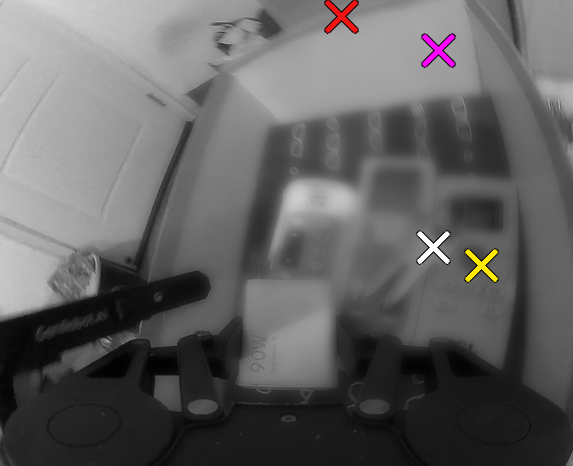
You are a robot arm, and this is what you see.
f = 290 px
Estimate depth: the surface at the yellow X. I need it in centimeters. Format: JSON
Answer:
{"estimate_cm": 13.3}
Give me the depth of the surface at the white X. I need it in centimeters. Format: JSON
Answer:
{"estimate_cm": 15.0}
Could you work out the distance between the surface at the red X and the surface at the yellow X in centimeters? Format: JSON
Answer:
{"estimate_cm": 18.2}
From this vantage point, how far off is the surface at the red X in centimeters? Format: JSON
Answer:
{"estimate_cm": 15.7}
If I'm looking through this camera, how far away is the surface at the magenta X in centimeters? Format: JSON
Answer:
{"estimate_cm": 15.6}
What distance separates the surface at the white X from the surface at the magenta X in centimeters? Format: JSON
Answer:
{"estimate_cm": 14.2}
